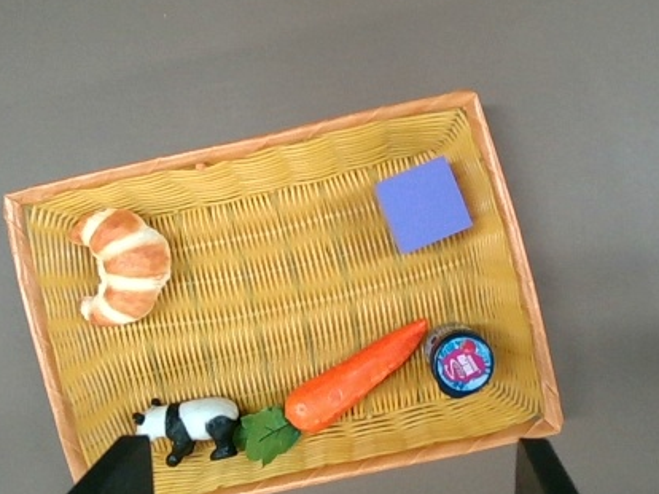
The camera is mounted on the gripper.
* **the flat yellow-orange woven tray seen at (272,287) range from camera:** 21.9 inches
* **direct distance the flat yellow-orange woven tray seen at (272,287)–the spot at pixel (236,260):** 1.6 inches
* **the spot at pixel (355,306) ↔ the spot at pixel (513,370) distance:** 5.7 inches
